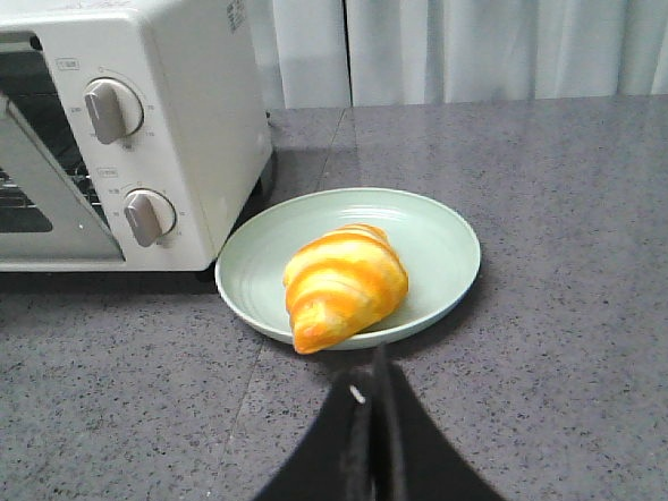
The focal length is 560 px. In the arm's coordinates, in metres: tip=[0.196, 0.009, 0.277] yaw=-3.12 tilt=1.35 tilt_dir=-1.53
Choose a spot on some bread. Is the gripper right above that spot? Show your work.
Bread: pixel (346, 280)
Where the gripper would land: below the picture
Offset right in the picture: about -0.023 m
Offset up in the picture: about 0.195 m
Picture right, in the arm's axes = (cos(yaw), sin(yaw)) = (cos(-3.12), sin(-3.12)) = (-1.000, -0.022)
Picture up, in the arm's axes = (-sin(yaw), cos(yaw)) = (0.022, -1.000)
Move = offset right * picture right + offset up * picture up = -0.023 * (-1.000, -0.022) + 0.195 * (0.022, -1.000) = (0.027, -0.194) m
Target = tip + move = (0.196, 0.009) + (0.027, -0.194) = (0.223, -0.185) m
Distance to move = sqrt(0.027^2 + (-0.194)^2) = 0.196 m
Lined up (within 0.02 m)? 0.196 >= 0.02, so no
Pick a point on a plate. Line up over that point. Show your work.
Plate: pixel (434, 243)
Where the gripper would land: below the picture
Offset right in the picture: about 0.042 m
Offset up in the picture: about 0.302 m
Picture right, in the arm's axes = (cos(yaw), sin(yaw)) = (cos(-3.12), sin(-3.12)) = (-1.000, -0.022)
Picture up, in the arm's axes = (-sin(yaw), cos(yaw)) = (0.022, -1.000)
Move = offset right * picture right + offset up * picture up = 0.042 * (-1.000, -0.022) + 0.302 * (0.022, -1.000) = (-0.035, -0.303) m
Target = tip + move = (0.196, 0.009) + (-0.035, -0.303) = (0.161, -0.294) m
Distance to move = sqrt((-0.035)^2 + (-0.303)^2) = 0.305 m
Lined up to begin with (within 0.02 m)? 0.305 >= 0.02, so no
